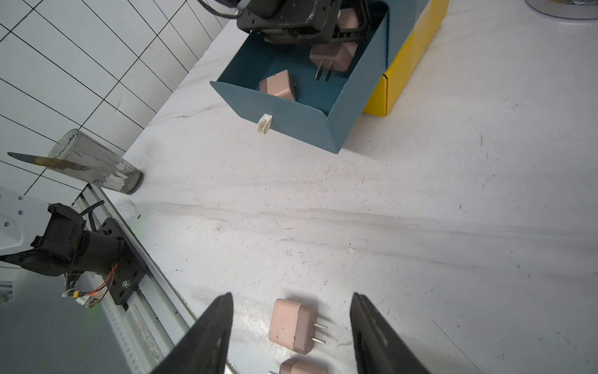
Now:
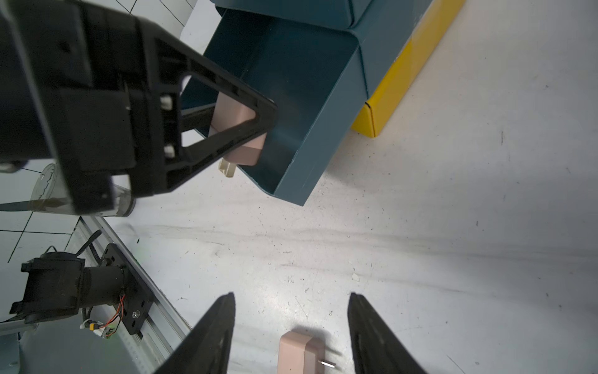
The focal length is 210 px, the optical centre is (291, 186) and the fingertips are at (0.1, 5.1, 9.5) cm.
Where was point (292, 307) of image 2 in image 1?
[288, 277]
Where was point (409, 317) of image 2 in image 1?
[398, 286]
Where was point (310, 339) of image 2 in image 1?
[304, 304]
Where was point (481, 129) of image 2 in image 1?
[464, 133]
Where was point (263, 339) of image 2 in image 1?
[256, 308]
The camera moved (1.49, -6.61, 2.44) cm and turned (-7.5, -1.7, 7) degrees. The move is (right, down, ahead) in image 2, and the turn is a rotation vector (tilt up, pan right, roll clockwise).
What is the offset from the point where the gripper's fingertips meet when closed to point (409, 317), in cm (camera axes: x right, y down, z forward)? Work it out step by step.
Match in image 1: (398, 286)
Lens distortion: small
Without the rotation = (398, 286) rotated by (7.5, 1.7, -7) degrees = (410, 242)
Disparity in y = 242 - 317 = -75 px
Pixels from centre = 242 - 186 = 56 px
Depth = (focal length * move down - pixels from centre * move ahead) / disparity = (210 * (-6.61) - 56 * 2.44) / (-75) = (-1388.1 - 136.64) / (-75) = -1524.74 / (-75) = 20.3 cm
Right of the camera ≈ 11.5 cm
Down from the camera ≈ 11.8 cm
Offset = (right, down, depth) - fingertips = (11.5, 11.8, 20.3) - (0.1, 5.1, 9.5) = (11.4, 6.7, 10.8) cm
Would the fingertips close on that exact spot? no
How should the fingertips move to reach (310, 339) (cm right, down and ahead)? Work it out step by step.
Match in image 1: (304, 304)
Lens distortion: small
Without the rotation = (304, 304) rotated by (7.5, 1.7, -7) degrees = (321, 268)
Disparity in y = 268 - 339 = -71 px
Pixels from centre = 268 - 186 = 82 px
Depth = (focal length * move down - pixels from centre * move ahead) / disparity = (210 * (-6.61) - 82 * 2.44) / (-71) = (-1388.1 - 200.08) / (-71) = -1588.18 / (-71) = 22.4 cm
Right of the camera ≈ 2.1 cm
Down from the camera ≈ 15.2 cm
Offset = (right, down, depth) - fingertips = (2.1, 15.2, 22.4) - (0.1, 5.1, 9.5) = (2.0, 10.1, 12.9) cm
Would the fingertips close on that exact spot? no
